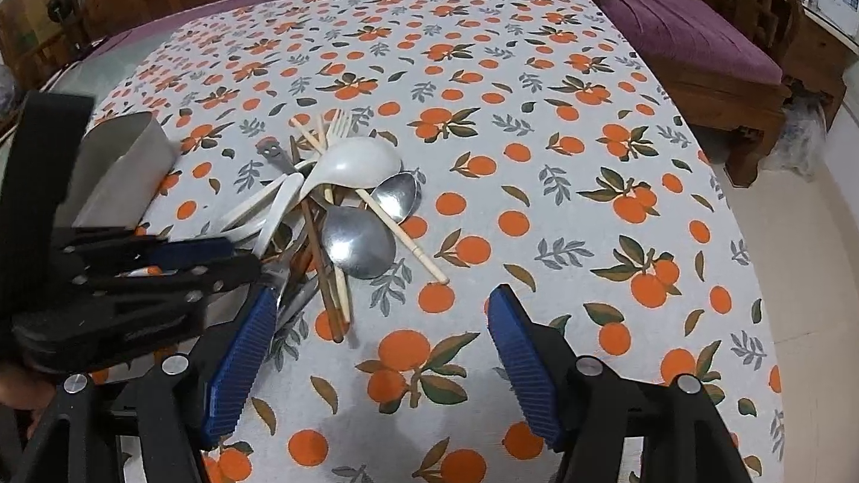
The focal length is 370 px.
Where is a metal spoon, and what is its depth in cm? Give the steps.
Pixel: (359, 243)
Opposite edges: (321, 234), (395, 252)
Apparent span = sqrt((395 - 321)^2 + (252 - 234)^2) = 76 px
Real span: about 4.9 cm
Distance = focal length * real span / apparent span = 370 * 4.9 / 76 = 23.9 cm
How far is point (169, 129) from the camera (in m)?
0.386
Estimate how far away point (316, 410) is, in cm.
17.2
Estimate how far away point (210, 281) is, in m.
0.160
